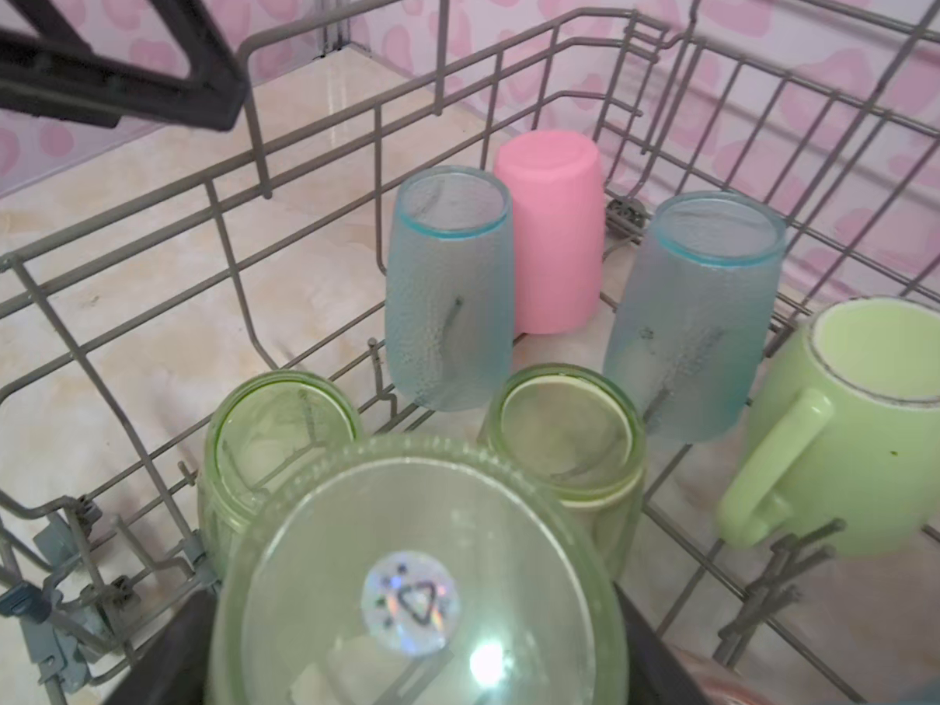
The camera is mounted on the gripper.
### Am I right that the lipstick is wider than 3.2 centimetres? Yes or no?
Not visible.

